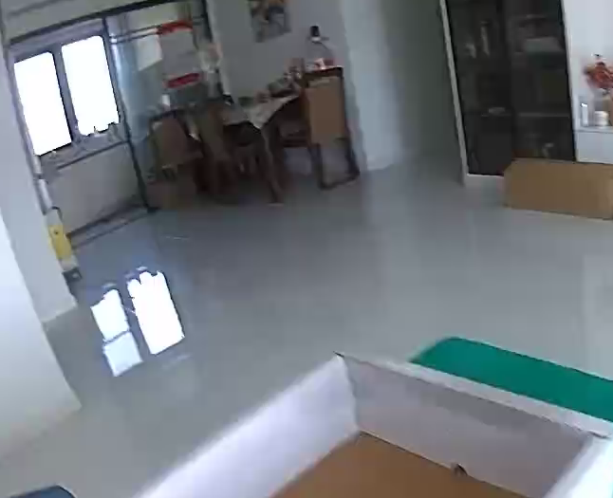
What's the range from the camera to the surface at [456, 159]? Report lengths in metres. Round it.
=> Roughly 4.40 m
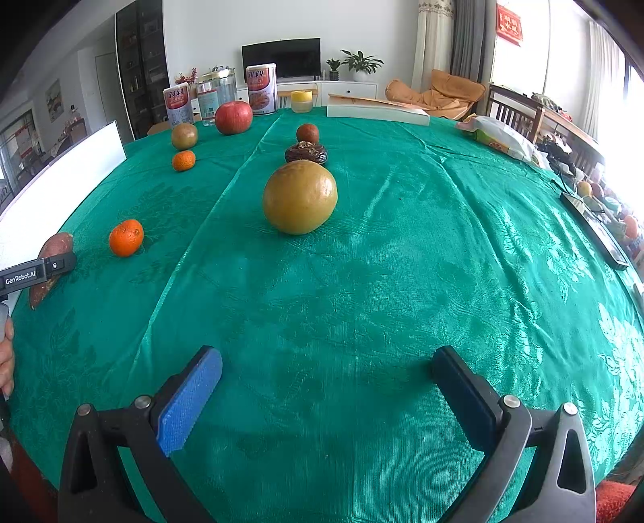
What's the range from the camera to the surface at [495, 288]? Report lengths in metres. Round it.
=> Roughly 0.14 m
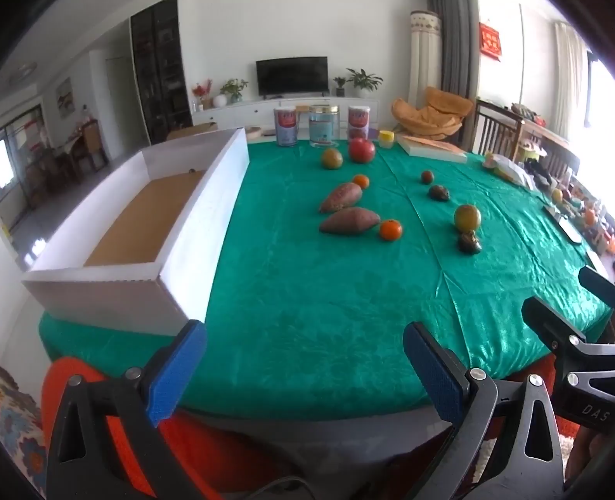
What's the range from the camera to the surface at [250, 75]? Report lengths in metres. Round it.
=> Roughly 2.36 m
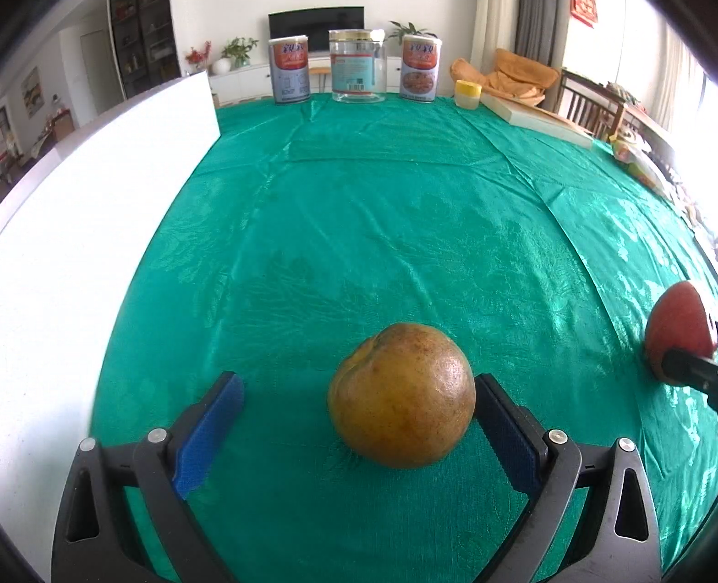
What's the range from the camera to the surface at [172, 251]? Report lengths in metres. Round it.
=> Roughly 0.17 m
